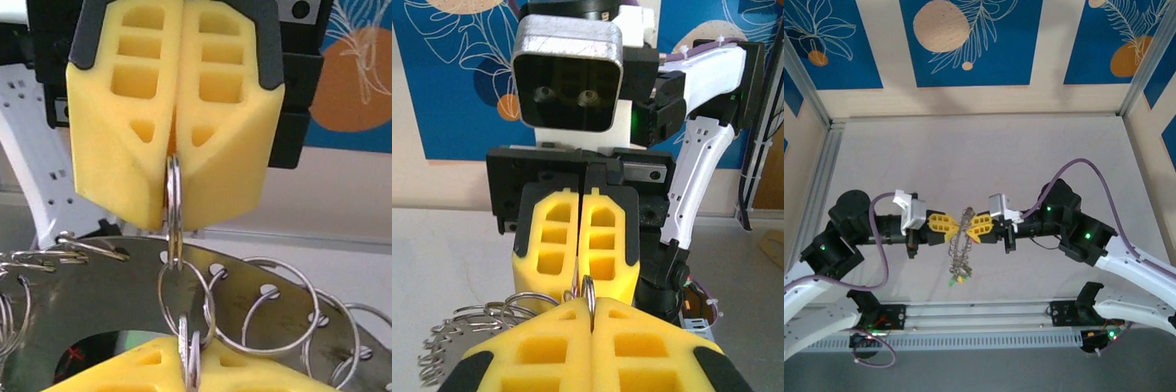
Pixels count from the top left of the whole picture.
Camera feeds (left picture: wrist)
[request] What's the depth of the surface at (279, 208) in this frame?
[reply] About 30.6 inches.
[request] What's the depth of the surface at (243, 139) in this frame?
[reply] About 3.7 inches.
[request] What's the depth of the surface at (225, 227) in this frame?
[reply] About 29.4 inches.
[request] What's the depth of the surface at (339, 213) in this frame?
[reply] About 30.6 inches.
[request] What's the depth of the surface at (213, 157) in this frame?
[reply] About 3.4 inches.
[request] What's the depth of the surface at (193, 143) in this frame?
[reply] About 3.6 inches.
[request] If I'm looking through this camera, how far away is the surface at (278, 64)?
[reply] About 4.1 inches.
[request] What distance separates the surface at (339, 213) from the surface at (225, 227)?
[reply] About 8.3 inches.
